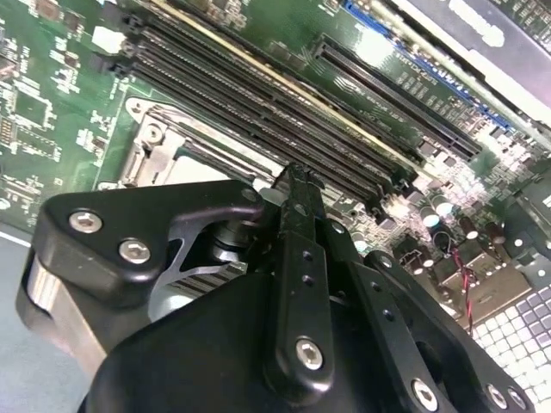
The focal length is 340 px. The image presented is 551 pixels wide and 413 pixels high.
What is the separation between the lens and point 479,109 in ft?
0.50

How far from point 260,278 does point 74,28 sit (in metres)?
0.14

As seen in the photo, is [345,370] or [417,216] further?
[417,216]

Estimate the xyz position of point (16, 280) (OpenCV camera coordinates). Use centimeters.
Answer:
(-14.9, 4.4, 19.5)

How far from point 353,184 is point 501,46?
0.10 metres

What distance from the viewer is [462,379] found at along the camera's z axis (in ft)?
0.26

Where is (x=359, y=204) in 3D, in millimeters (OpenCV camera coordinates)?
(47, 0, 189)

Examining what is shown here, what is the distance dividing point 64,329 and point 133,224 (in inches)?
0.98

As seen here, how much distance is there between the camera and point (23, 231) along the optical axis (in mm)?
215

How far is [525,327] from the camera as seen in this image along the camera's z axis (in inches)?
6.53

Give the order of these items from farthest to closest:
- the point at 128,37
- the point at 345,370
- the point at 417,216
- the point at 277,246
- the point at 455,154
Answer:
the point at 417,216
the point at 455,154
the point at 128,37
the point at 277,246
the point at 345,370

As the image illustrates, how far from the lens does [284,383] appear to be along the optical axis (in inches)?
2.29

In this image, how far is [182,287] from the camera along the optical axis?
0.772 ft

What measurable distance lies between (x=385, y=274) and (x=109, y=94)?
144 mm

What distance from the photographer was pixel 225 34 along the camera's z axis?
5.50 inches

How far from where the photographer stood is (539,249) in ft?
0.57

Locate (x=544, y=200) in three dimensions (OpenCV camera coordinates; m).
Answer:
(0.132, -0.002, 0.165)

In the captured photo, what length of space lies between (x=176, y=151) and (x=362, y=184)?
9.6 cm

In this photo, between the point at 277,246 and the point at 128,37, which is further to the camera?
the point at 128,37

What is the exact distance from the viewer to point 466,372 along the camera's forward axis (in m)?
0.08

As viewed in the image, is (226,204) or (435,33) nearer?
(435,33)

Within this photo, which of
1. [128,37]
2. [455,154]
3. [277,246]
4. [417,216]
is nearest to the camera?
[277,246]

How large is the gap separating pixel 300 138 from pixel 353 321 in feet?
0.33
